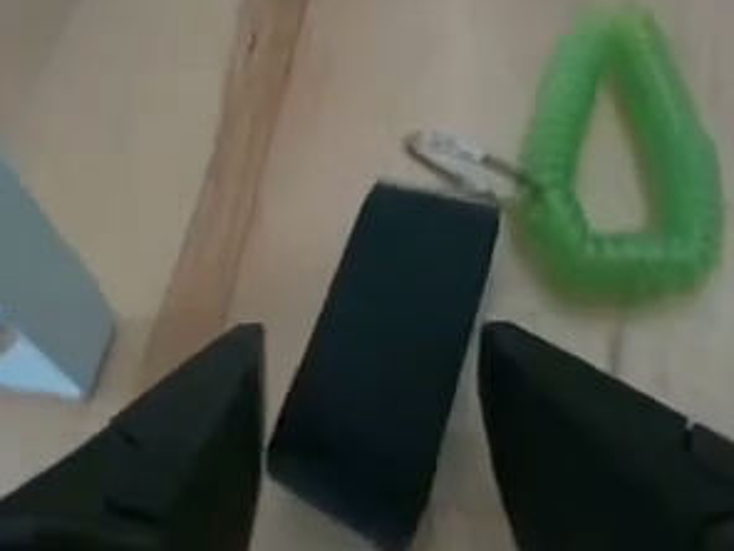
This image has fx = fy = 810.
Would the flat black tag go between two walls 1 cm apart?
A) Yes
B) No
B) No
Need to know how long the flat black tag is before moving on.
A) 31 cm
B) 9 cm
C) 17 cm
D) 5 cm
D) 5 cm
